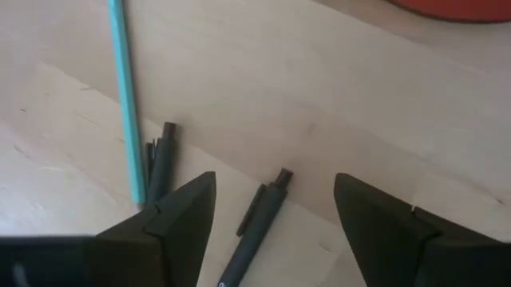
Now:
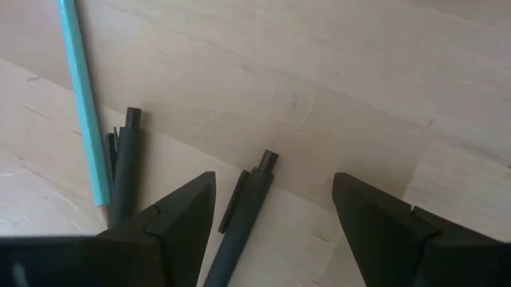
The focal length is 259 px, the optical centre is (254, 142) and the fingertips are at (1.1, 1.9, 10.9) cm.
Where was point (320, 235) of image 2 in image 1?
[324, 245]
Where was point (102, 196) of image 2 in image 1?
[139, 195]
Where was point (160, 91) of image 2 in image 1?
[194, 109]
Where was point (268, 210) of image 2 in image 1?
[281, 222]
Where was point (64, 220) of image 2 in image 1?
[104, 213]
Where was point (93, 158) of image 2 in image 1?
[134, 162]
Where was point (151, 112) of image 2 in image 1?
[184, 125]
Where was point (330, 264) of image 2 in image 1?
[333, 271]
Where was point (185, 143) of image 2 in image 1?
[213, 156]
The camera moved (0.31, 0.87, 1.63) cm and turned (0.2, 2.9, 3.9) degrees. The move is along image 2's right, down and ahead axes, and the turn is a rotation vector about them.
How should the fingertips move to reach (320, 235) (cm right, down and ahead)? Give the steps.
Same point in image 1: (324, 245)
Lens distortion: small
With the camera's turn undone = (324, 245) rotated by (-0.2, -2.9, -3.9) degrees = (317, 240)
Parallax in y = 240 - 235 = 5 px, too small to triangulate
Depth ≈ 10.3 cm
Right of the camera = (x - centre x) · depth / focal length = (320 - 254) · 10.3 / 259 = 2.6 cm
Down from the camera = (y - centre y) · depth / focal length = (235 - 142) · 10.3 / 259 = 3.7 cm
Offset = (right, down, depth) - fingertips = (2.6, 3.7, 10.3) - (1.1, 1.9, 10.9) = (1.5, 1.8, -0.6) cm
Is that point where the fingertips would close? maybe
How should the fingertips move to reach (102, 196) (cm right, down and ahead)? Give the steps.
Same point in image 1: (139, 195)
Lens distortion: small
With the camera's turn undone = (139, 195) rotated by (-0.2, -2.9, -3.9) degrees = (127, 206)
Parallax in x = 127 - 102 = 25 px
Pixels from centre = 127 - 254 = -127 px
Depth = (focal length · move right - pixels from centre · move ahead) / parallax = (259 · 0.31 - (-127) · 1.63) / 25 = (80.29 - (-207.01)) / 25 = 287.3 / 25 = 11.5 cm
Right of the camera = (x - centre x) · depth / focal length = (102 - 254) · 11.5 / 259 = -6.7 cm
Down from the camera = (y - centre y) · depth / focal length = (196 - 142) · 11.5 / 259 = 2.4 cm
Offset = (right, down, depth) - fingertips = (-6.7, 2.4, 11.5) - (1.1, 1.9, 10.9) = (-7.8, 0.5, 0.6) cm
Is that point where the fingertips would close? no
